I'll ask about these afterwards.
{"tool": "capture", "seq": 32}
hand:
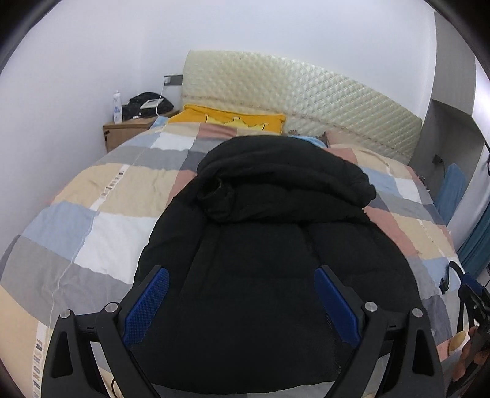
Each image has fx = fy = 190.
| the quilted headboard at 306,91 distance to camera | 92.7 cm |
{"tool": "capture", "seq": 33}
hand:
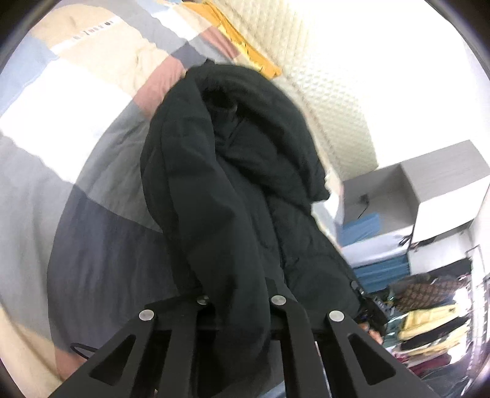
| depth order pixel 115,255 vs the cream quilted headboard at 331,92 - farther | the cream quilted headboard at 331,92 |
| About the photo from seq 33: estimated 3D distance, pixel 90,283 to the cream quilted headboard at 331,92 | 134.5 cm |
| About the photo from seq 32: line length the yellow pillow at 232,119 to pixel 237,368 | 100.2 cm |
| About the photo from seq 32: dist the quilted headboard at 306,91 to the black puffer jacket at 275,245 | 105.3 cm |
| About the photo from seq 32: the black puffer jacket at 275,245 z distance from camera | 32.4 cm |
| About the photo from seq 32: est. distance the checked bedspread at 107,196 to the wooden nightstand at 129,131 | 75.6 cm |
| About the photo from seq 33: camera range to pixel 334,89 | 89.1 cm |
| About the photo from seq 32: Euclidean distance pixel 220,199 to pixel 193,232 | 8.0 cm |
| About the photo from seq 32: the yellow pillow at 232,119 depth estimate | 90.3 cm |
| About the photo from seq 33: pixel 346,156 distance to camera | 126.3 cm |
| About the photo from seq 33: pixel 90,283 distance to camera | 12.7 cm |
